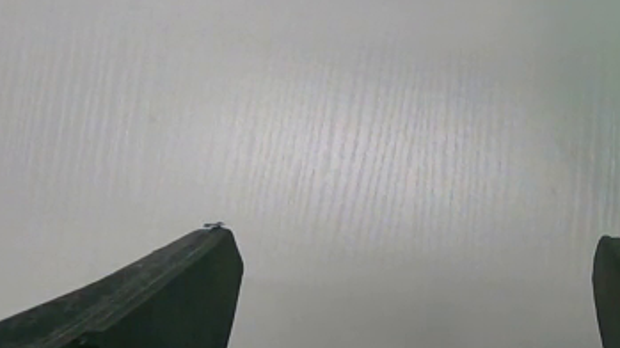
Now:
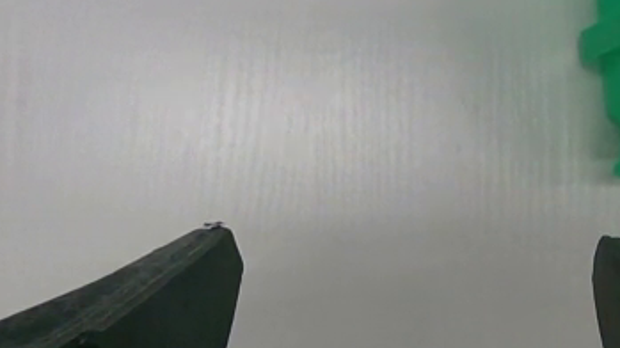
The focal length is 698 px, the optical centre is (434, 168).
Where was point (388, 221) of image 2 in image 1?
[480, 256]
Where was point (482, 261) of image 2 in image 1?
[569, 305]
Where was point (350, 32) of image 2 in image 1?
[457, 73]
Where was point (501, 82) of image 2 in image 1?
[600, 130]
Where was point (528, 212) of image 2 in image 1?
hidden
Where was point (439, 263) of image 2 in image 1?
[527, 303]
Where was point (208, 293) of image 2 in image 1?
on the gripper
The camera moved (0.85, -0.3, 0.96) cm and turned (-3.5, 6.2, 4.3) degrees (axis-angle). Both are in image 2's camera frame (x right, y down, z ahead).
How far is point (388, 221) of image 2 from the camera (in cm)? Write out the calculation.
In image 1: (480, 256)
Lens distortion: small
With the camera's turn undone = (480, 256) rotated by (3.5, -6.2, -4.3) degrees = (409, 212)
Disparity in x = 409 − 388 = 21 px
Pixels from centre = 409 − 434 = -25 px
Depth = (focal length × move right − pixels from centre × move ahead) ÷ disparity = (698 × 0.85 − (-25) × 0.96) ÷ 21 = (593.3 − (-24)) ÷ 21 = 617.3 ÷ 21 = 29.4 cm
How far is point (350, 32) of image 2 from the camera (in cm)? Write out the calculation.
In image 1: (457, 73)
Lens distortion: small
With the camera's turn undone = (457, 73) rotated by (3.5, -6.2, -4.3) degrees = (372, 30)
Disparity in x = 372 − 350 = 22 px
Pixels from centre = 372 − 434 = -62 px
Depth = (focal length × move right − pixels from centre × move ahead) ÷ disparity = (698 × 0.85 − (-62) × 0.96) ÷ 22 = (593.3 − (-59.52)) ÷ 22 = 652.82 ÷ 22 = 29.7 cm
